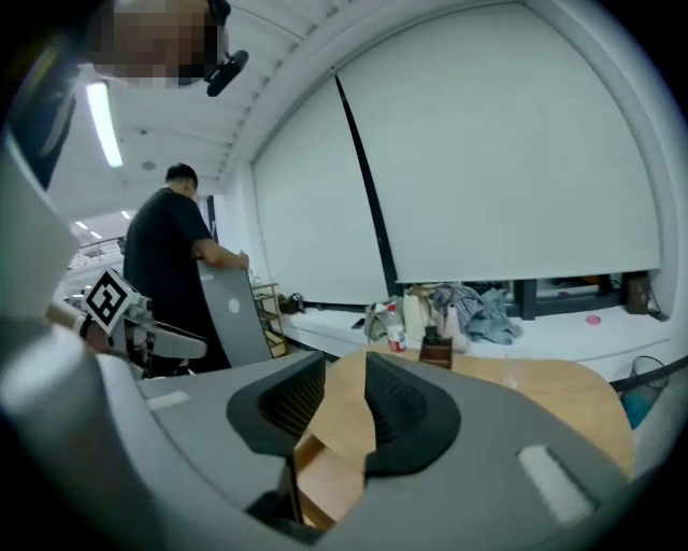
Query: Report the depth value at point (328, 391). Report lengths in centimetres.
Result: 48.6 cm.
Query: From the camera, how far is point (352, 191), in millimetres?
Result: 1072 mm.
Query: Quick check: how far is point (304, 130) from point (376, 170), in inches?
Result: 35.9 in.
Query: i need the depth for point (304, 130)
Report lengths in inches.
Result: 47.6 in.
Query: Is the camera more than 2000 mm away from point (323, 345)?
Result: No.
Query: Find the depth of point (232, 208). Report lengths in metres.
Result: 2.216 m.
